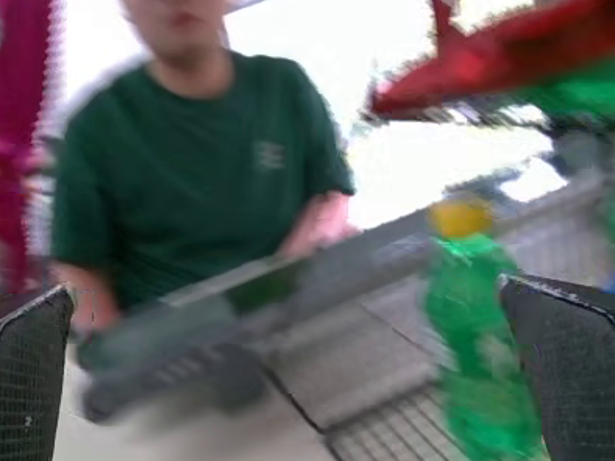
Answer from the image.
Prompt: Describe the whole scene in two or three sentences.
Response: A blurry view shows a person in a dark green T-shirt behind a tilted grey surface or counter. A green bottle with a yellow cap stands at the right, near a wire rack, and dark gripper fingers show at both sides. Something magenta hangs at the left edge, and red and green items are at the upper right.

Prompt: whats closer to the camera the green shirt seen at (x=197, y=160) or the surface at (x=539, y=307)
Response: The surface at (x=539, y=307)

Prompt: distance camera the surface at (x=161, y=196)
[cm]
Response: 84.7 cm

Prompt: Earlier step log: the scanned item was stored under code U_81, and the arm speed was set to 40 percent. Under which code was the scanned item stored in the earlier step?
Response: Code U_81

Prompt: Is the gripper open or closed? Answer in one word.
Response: Open

